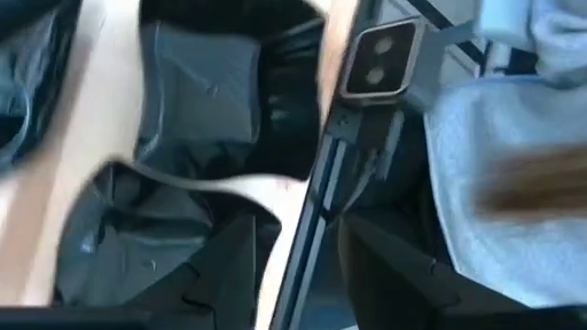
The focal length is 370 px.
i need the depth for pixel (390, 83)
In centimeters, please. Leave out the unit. 19.9
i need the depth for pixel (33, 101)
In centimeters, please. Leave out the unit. 14.0
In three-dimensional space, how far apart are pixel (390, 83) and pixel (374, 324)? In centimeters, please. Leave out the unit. 14.4
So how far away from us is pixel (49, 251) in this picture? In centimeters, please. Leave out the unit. 14.8
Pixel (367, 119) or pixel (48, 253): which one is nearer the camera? pixel (48, 253)
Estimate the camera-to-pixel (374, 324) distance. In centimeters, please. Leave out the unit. 8.3
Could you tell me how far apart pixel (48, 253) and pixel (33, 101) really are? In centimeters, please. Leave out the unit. 6.3
